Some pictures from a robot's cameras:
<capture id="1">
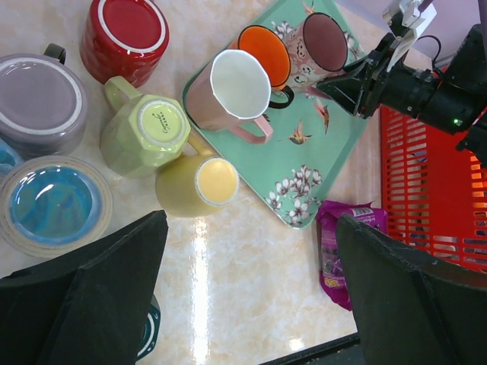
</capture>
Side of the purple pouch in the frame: right.
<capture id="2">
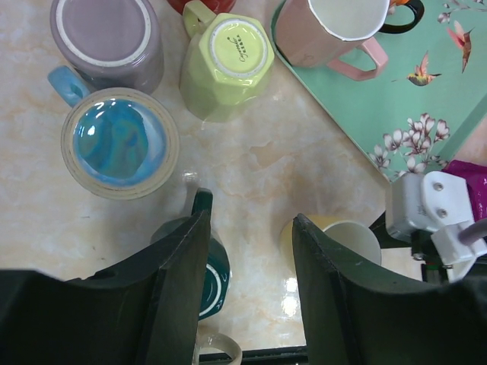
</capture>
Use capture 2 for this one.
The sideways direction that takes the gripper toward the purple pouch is right.
